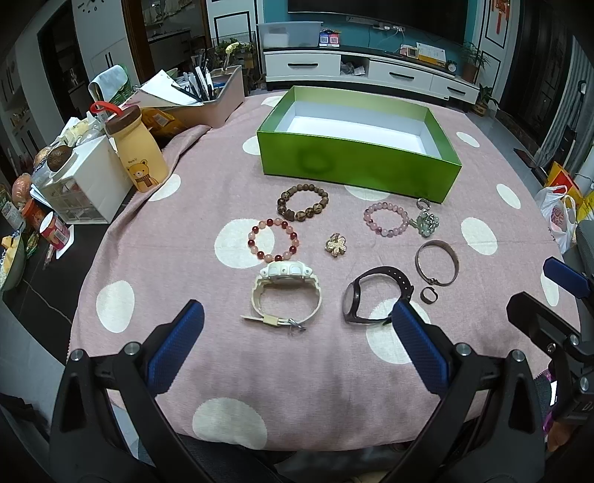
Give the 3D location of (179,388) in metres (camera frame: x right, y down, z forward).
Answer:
(-0.114, 0.148, 0.162)

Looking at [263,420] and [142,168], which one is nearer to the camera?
[263,420]

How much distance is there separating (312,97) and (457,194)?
0.322 metres

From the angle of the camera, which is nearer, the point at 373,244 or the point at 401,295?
the point at 401,295

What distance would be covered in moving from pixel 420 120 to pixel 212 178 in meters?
0.408

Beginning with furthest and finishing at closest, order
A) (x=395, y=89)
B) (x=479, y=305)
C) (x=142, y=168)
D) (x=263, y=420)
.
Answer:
(x=395, y=89), (x=142, y=168), (x=479, y=305), (x=263, y=420)

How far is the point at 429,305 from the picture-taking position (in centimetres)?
20.6

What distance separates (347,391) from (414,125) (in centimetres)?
46.6

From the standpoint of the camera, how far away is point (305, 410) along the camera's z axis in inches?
6.13

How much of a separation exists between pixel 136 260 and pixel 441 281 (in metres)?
0.378

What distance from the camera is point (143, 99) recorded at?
285 millimetres

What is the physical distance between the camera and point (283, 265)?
0.650 feet

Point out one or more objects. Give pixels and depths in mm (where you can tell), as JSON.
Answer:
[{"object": "brown bead bracelet", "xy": [302, 202]}, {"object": "green charm", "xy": [427, 223], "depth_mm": 262}, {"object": "flower brooch", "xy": [335, 245], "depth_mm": 241}, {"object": "small ring", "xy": [428, 295]}, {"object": "empty green box", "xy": [356, 168], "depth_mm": 282}, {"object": "pink bead bracelet", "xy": [385, 219]}]

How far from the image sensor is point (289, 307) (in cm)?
21.4

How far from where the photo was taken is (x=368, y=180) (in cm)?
29.3

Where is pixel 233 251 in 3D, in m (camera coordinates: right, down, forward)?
(-0.072, 0.018, 0.253)

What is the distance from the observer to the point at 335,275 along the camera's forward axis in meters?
0.233

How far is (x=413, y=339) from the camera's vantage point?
0.082m
